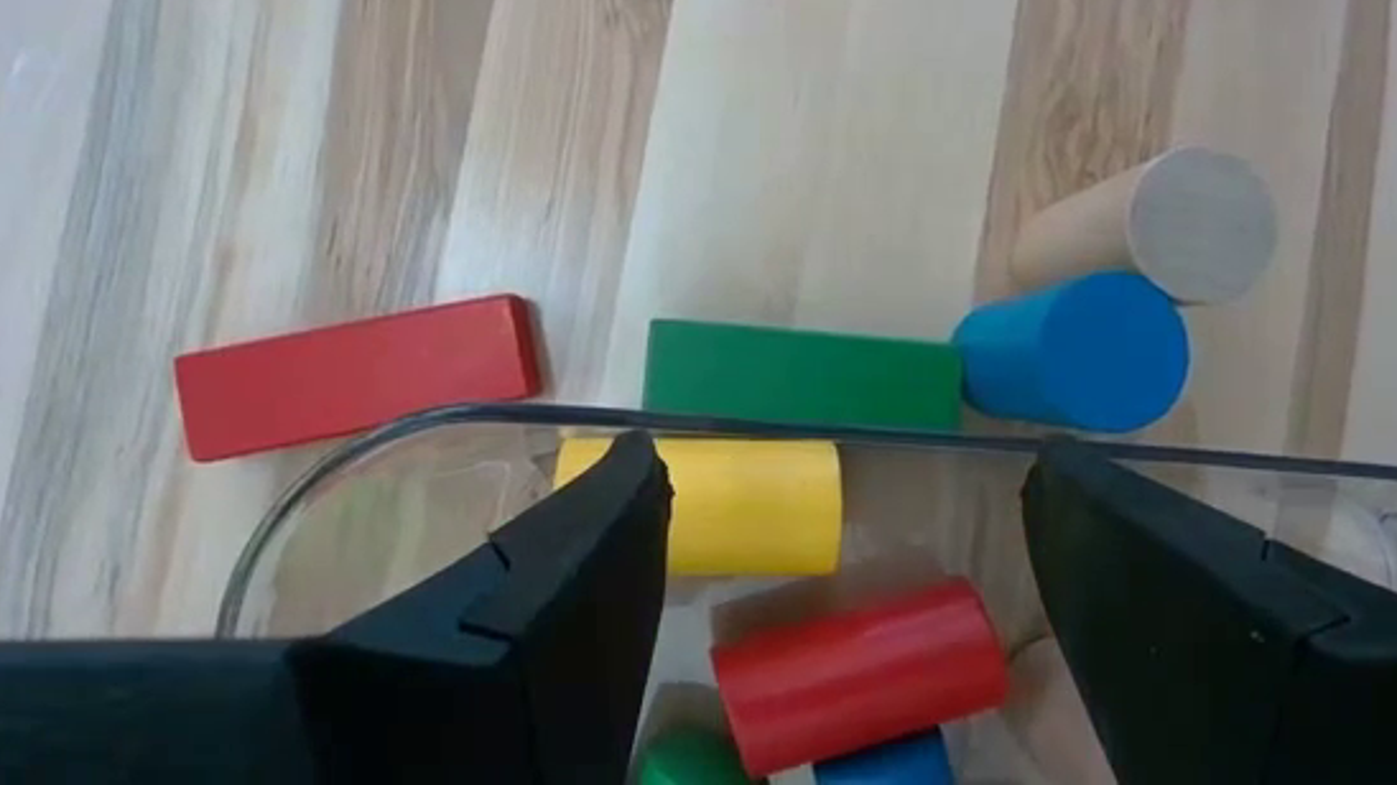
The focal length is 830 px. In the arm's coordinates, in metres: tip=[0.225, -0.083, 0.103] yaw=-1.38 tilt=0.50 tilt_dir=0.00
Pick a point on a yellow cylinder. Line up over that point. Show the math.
Yellow cylinder: at (755, 513)
Going straight down, the gripper lands at: (785, 467)
Gap right in the picture ≈ -0.006 m
Gap up in the picture ≈ -0.010 m
Picture right, in the arm's axes = (cos(yaw), sin(yaw)) = (cos(-1.38), sin(-1.38)) = (0.190, -0.982)
Picture up, in the arm's axes = (-sin(yaw), cos(yaw)) = (0.982, 0.190)
Move = gap right × picture right + gap up × picture up = -0.006 × (0.190, -0.982) + (-0.010) × (0.982, 0.190) = (-0.011, 0.004) m
New position = tip + move = (0.225, -0.083) + (-0.011, 0.004) = (0.214, -0.079) m
Distance to move = √((-0.011)² + 0.004²) = 0.012 m
Already lined up (within 0.02 m)? 0.012 < 0.02, so yes
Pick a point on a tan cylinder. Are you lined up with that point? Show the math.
Tan cylinder: at (1171, 223)
Going straight down, the gripper lands at: (785, 467)
Gap right in the picture ≈ 0.069 m
Gap up in the picture ≈ 0.045 m
Picture right, in the arm's axes = (cos(yaw), sin(yaw)) = (cos(-1.38), sin(-1.38)) = (0.190, -0.982)
Picture up, in the arm's axes = (-sin(yaw), cos(yaw)) = (0.982, 0.190)
Move = gap right × picture right + gap up × picture up = 0.069 × (0.190, -0.982) + 0.045 × (0.982, 0.190) = (0.057, -0.059) m
New position = tip + move = (0.225, -0.083) + (0.057, -0.059) = (0.282, -0.142) m
Distance to move = √(0.057² + (-0.059)²) = 0.082 m
Lined up (within 0.02 m)? 0.082 ≥ 0.02, so no
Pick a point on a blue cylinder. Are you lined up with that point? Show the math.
Blue cylinder: at (1074, 350)
Going straight down, the gripper lands at: (785, 467)
Gap right in the picture ≈ 0.049 m
Gap up in the picture ≈ 0.021 m
Picture right, in the arm's axes = (cos(yaw), sin(yaw)) = (cos(-1.38), sin(-1.38)) = (0.190, -0.982)
Picture up, in the arm's axes = (-sin(yaw), cos(yaw)) = (0.982, 0.190)
Move = gap right × picture right + gap up × picture up = 0.049 × (0.190, -0.982) + 0.021 × (0.982, 0.190) = (0.030, -0.044) m
New position = tip + move = (0.225, -0.083) + (0.030, -0.044) = (0.255, -0.127) m
Distance to move = √(0.030² + (-0.044)²) = 0.053 m
Lined up (within 0.02 m)? 0.053 ≥ 0.02, so no
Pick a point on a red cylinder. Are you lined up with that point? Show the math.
Red cylinder: at (857, 679)
Going straight down, the gripper lands at: (785, 467)
Gap right in the picture ≈ 0.016 m
Gap up in the picture ≈ -0.045 m
Picture right, in the arm's axes = (cos(yaw), sin(yaw)) = (cos(-1.38), sin(-1.38)) = (0.190, -0.982)
Picture up, in the arm's axes = (-sin(yaw), cos(yaw)) = (0.982, 0.190)
Move = gap right × picture right + gap up × picture up = 0.016 × (0.190, -0.982) + (-0.045) × (0.982, 0.190) = (-0.041, -0.024) m
New position = tip + move = (0.225, -0.083) + (-0.041, -0.024) = (0.184, -0.107) m
Distance to move = √((-0.041)² + (-0.024)²) = 0.048 m
Lined up (within 0.02 m)? 0.048 ≥ 0.02, so no
